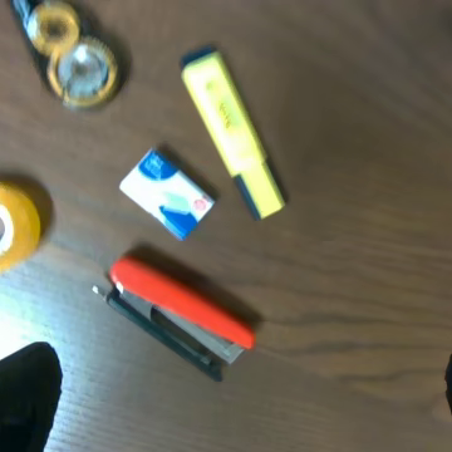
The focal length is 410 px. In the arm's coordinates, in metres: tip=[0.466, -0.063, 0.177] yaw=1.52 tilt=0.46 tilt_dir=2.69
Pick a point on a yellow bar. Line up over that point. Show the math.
Yellow bar: pixel (205, 74)
Going straight down, the gripper lands at: (196, 272)
Error right in the picture ≈ 0.004 m
Error up in the picture ≈ 0.127 m
Picture right, in the arm's axes = (cos(yaw), sin(yaw)) = (cos(1.52), sin(1.52)) = (0.051, 0.999)
Picture up, in the arm's axes = (-sin(yaw), cos(yaw)) = (-0.999, 0.051)
Move = error right * picture right + error up * picture up = 0.004 * (0.051, 0.999) + 0.127 * (-0.999, 0.051) = (-0.127, 0.010) m
Target = tip + move = (0.466, -0.063) + (-0.127, 0.010) = (0.339, -0.053) m
Length of the move = sqrt((-0.127)^2 + 0.010^2) = 0.127 m
Lined up already (within 0.02 m)? 0.127 >= 0.02, so no
